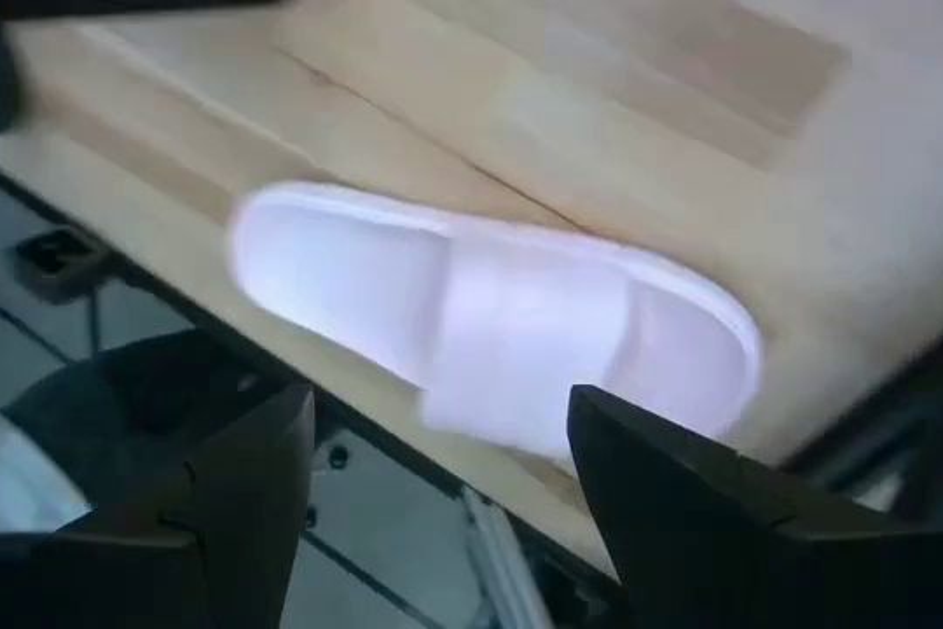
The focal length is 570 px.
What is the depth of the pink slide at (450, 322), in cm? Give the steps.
Real span: about 26.4 cm
Opposite edges: (237, 280), (756, 382)
Apparent span = sqrt((756 - 237)^2 + (382 - 280)^2) = 529 px
Depth = focal length * real span / apparent span = 570 * 26.4 / 529 = 28.4 cm
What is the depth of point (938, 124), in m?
0.186
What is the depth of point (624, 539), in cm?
8.7
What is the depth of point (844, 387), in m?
0.231
